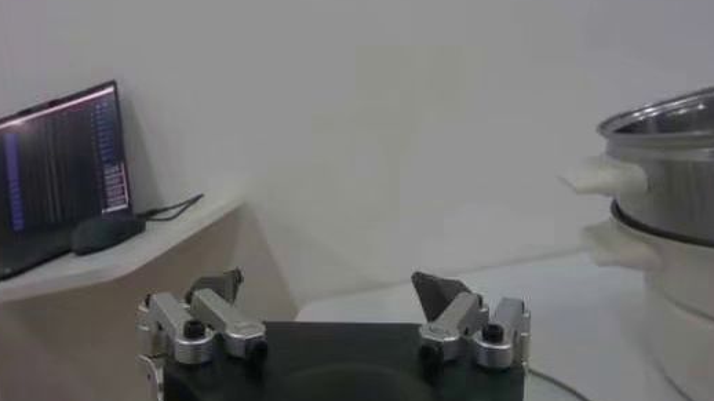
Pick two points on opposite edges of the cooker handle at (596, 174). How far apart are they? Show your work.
True size ≈ 5.9 cm
Endpoints: (567, 172), (647, 179)
Size in the image = √((647 − 567)² + (179 − 172)²) = 80 px
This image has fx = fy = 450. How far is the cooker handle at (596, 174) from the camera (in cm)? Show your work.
Distance = focal length × true size ÷ size in the image = 450 × 5.9 ÷ 80 = 33.2 cm
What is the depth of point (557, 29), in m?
0.628
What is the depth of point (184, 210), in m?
0.720
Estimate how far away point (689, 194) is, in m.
0.287
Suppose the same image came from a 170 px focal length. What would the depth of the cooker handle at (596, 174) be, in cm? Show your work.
Distance = focal length × true size ÷ size in the image = 170 × 5.9 ÷ 80 = 12.5 cm
